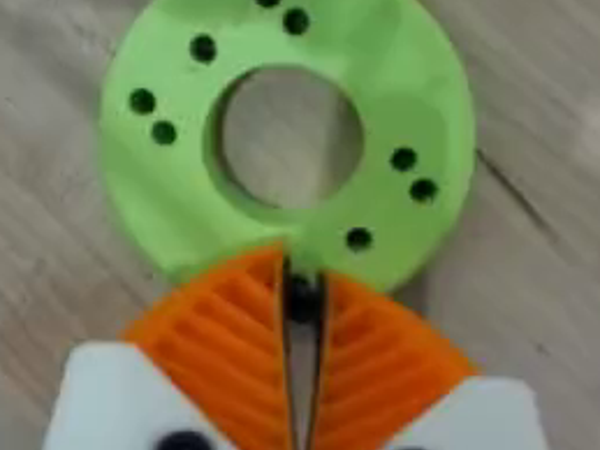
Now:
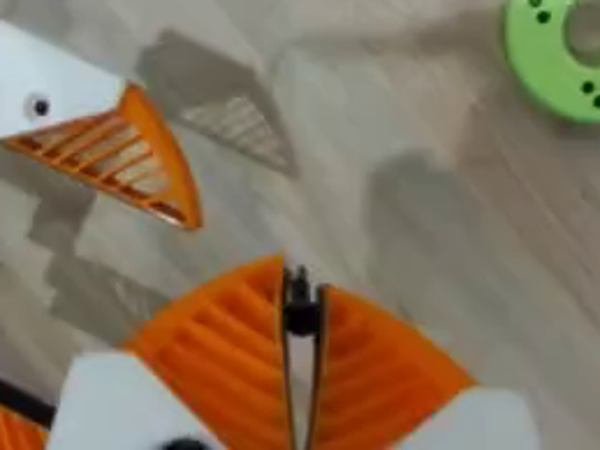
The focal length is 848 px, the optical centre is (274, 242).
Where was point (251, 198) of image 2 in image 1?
out of view
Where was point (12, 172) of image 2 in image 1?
out of view
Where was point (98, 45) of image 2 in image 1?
out of view
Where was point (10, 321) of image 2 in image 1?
out of view
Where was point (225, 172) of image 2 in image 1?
out of view
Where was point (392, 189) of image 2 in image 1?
out of view
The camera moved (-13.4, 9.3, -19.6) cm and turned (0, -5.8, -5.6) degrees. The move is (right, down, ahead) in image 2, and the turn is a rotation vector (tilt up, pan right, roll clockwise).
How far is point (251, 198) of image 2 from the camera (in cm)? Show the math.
Same point in image 1: out of view, so can't triangulate
Depth ≈ 47.2 cm
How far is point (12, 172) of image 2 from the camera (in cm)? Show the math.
Same point in image 1: out of view, so can't triangulate
Depth ≈ 49.6 cm
